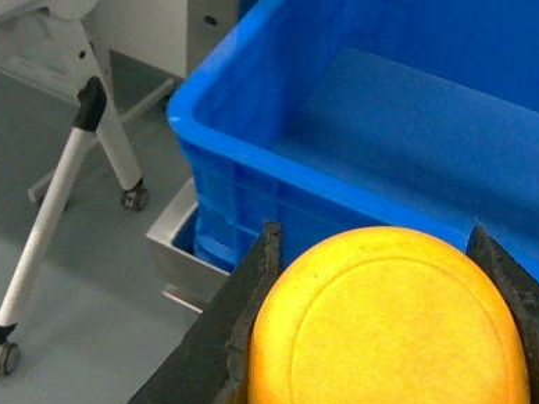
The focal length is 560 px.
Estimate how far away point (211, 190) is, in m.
0.363
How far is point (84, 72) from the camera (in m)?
1.037
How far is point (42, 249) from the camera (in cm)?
105.4
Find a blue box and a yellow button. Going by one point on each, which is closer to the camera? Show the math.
Blue box: pixel (266, 15), depth ≈ 40.2 cm
Yellow button: pixel (385, 344), depth ≈ 7.0 cm
Depths: 7.0 < 40.2
Closer to the camera: yellow button
